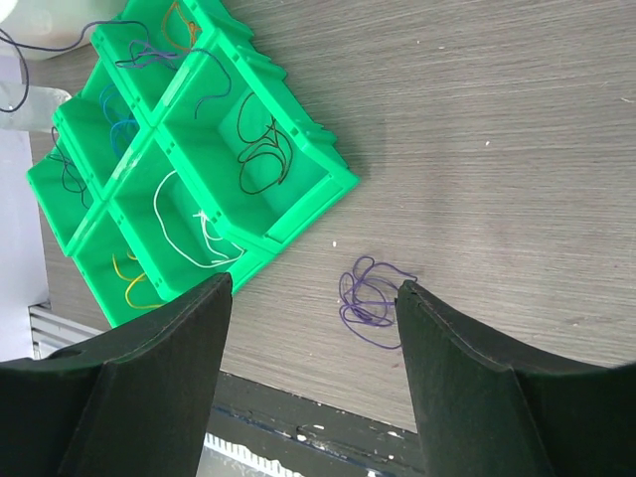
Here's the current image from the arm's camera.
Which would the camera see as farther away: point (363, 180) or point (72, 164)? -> point (72, 164)
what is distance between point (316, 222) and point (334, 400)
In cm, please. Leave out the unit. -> 20.4
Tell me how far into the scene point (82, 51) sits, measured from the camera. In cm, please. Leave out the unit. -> 54.9
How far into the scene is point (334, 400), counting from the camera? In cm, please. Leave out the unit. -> 44.0
